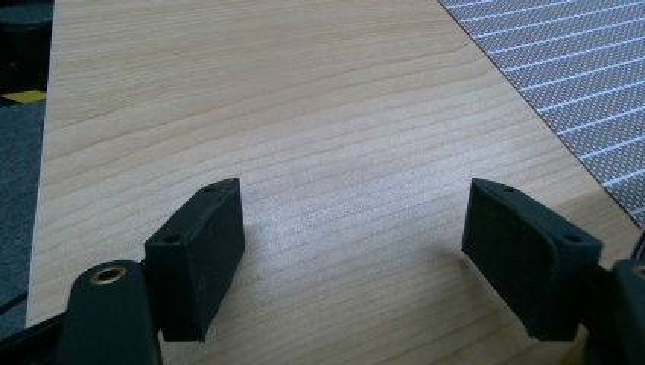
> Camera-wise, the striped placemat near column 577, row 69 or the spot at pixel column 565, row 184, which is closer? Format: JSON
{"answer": "spot at pixel column 565, row 184"}
